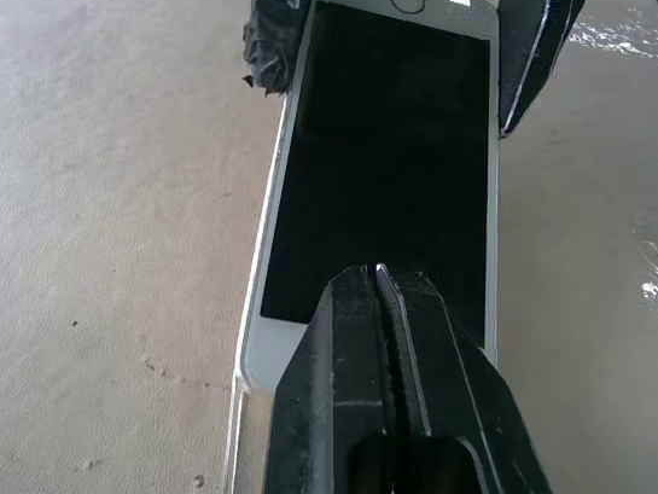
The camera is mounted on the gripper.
- Range to point 213,483? Round it.
- 0.10 m
- Range to point 105,108? Round it.
- 0.15 m
- Range to point 151,331? Round it.
- 0.11 m
- Range to point 220,378? Round it.
- 0.11 m
- Range to point 581,335? Round it.
- 0.13 m
- Range to point 370,341? Round it.
- 0.07 m
- Need depth of point 100,337 from the camera. Round it.
- 0.11 m
